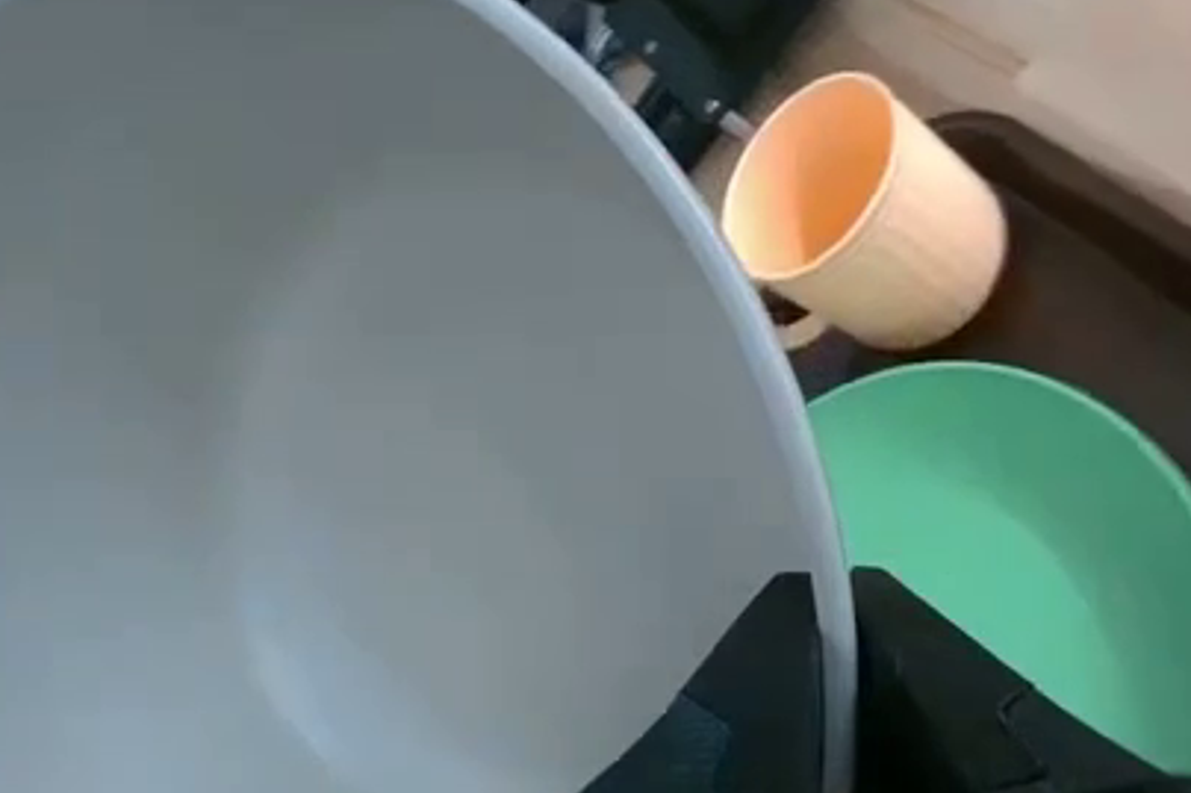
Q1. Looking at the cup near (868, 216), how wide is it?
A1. 8.1 cm

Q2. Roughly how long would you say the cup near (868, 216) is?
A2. 11.5 cm

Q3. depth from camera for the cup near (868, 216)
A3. 33.6 cm

